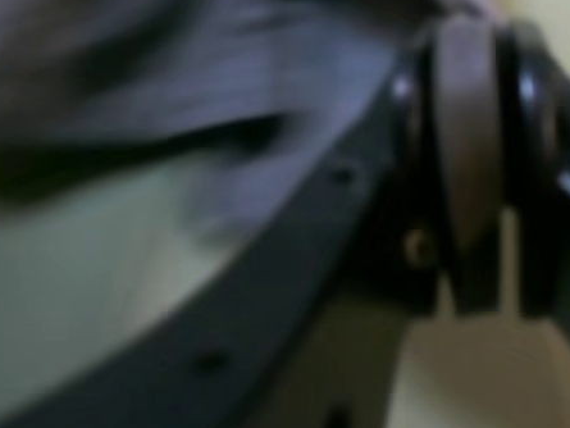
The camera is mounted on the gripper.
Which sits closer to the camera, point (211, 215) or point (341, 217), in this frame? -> point (341, 217)
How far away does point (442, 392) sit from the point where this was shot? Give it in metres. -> 0.220 m
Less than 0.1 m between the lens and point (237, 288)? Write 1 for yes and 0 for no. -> 1
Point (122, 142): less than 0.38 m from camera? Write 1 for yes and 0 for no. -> 1
